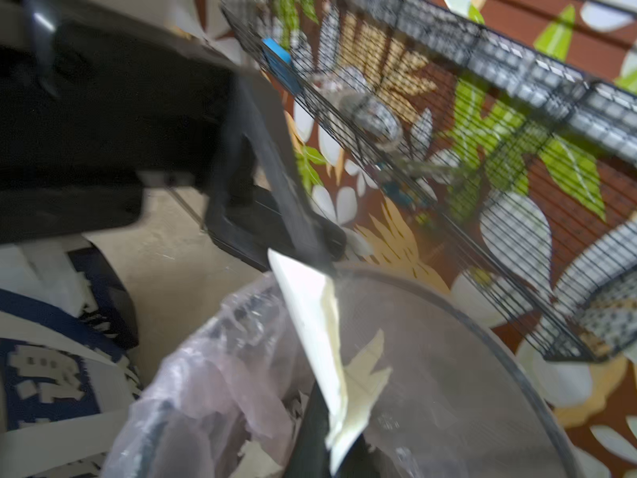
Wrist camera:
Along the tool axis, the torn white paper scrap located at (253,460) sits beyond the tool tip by 4.7 centimetres.
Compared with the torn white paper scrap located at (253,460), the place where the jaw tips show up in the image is higher.
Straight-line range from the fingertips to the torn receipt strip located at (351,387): 1.4 centimetres.
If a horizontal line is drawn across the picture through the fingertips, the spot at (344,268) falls above it.
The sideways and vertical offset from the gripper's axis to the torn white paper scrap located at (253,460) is 5.6 centimetres to the left and 13.9 centimetres down.
